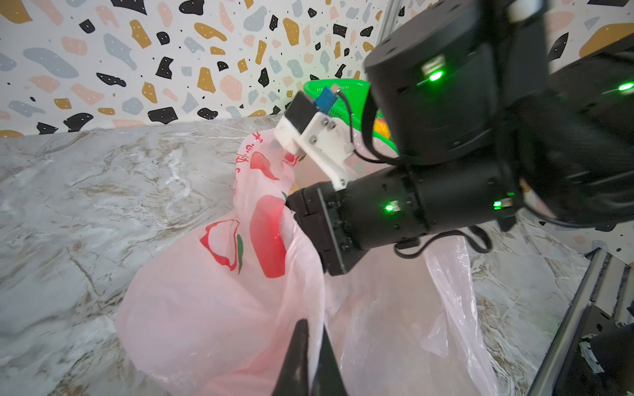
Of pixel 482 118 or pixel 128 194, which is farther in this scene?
pixel 128 194

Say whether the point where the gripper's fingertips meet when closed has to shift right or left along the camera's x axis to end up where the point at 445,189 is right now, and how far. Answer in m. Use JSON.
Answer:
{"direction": "right", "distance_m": 0.080}

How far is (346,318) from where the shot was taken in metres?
0.281

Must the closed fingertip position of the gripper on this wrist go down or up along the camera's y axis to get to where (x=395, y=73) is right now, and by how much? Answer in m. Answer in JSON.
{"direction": "up", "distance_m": 0.107}

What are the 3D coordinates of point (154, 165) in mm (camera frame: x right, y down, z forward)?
(-290, -74, 407)

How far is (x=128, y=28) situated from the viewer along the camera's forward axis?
0.417 meters

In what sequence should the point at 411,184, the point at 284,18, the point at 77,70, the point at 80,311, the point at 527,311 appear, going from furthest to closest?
the point at 284,18 → the point at 77,70 → the point at 527,311 → the point at 80,311 → the point at 411,184

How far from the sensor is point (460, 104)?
0.323 feet

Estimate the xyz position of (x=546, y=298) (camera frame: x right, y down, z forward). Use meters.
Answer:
(0.378, 0.135, 0.359)

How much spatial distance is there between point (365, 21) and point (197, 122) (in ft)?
1.857

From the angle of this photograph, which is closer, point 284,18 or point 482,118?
point 482,118

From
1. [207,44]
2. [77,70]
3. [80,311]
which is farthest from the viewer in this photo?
[207,44]

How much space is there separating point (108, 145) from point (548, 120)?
1.961ft

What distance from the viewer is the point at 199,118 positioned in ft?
1.895

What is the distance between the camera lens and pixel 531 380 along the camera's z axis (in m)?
0.269

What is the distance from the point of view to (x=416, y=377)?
247 millimetres

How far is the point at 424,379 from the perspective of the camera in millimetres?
247

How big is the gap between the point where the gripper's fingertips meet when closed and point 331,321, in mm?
198

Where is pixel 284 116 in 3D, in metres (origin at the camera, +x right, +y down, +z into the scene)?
(-0.025, -0.077, 0.198)

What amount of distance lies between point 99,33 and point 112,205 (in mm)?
310

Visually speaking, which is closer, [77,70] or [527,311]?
[527,311]

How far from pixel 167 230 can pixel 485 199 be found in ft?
1.203

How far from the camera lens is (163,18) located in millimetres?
436

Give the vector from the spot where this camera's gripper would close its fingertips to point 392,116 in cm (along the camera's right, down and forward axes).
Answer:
(4.2, -9.5, 2.0)

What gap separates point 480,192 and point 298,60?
64.9 cm

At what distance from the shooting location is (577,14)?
44.0 cm

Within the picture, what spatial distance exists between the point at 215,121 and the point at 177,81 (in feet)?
0.347
